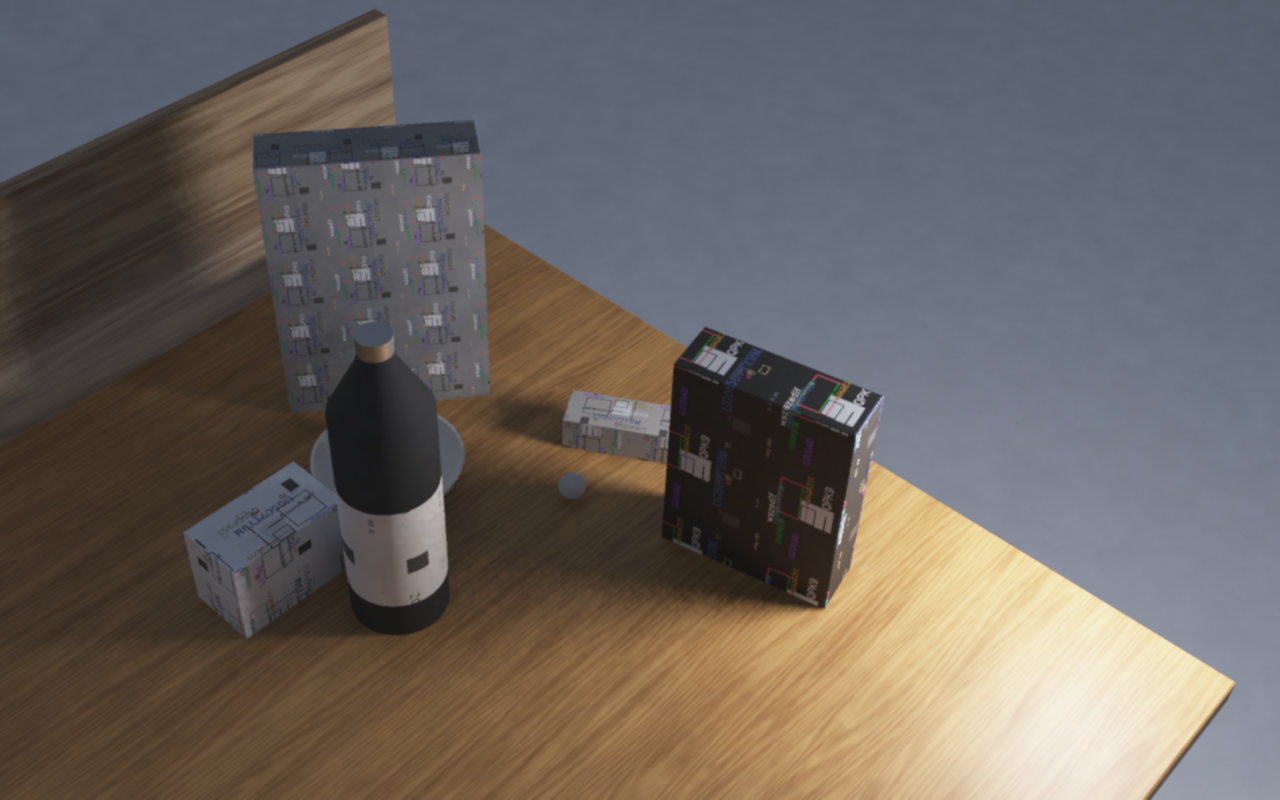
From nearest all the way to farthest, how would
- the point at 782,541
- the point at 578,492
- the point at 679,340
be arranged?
the point at 782,541
the point at 578,492
the point at 679,340

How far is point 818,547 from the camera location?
1.381 meters

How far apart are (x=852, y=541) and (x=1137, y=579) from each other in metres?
1.109

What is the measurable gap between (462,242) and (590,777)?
1.660 ft

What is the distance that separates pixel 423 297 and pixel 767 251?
1.490 meters

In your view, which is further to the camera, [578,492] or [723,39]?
[723,39]

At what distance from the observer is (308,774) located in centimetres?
128.3

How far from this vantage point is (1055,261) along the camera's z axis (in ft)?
9.630

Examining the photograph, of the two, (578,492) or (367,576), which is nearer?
(367,576)

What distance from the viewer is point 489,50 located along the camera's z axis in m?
3.399

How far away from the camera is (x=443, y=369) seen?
5.183 ft

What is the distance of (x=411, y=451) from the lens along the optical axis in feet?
4.085

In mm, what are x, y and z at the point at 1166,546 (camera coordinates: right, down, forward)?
(806, 224, 2427)

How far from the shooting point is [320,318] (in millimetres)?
1508

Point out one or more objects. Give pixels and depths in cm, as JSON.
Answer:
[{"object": "ball", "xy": [572, 486], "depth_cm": 149.7}]

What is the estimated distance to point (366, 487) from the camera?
126.1 cm

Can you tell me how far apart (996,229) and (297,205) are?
1.869 metres

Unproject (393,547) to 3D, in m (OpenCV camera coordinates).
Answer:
(-0.204, 0.122, 1.309)
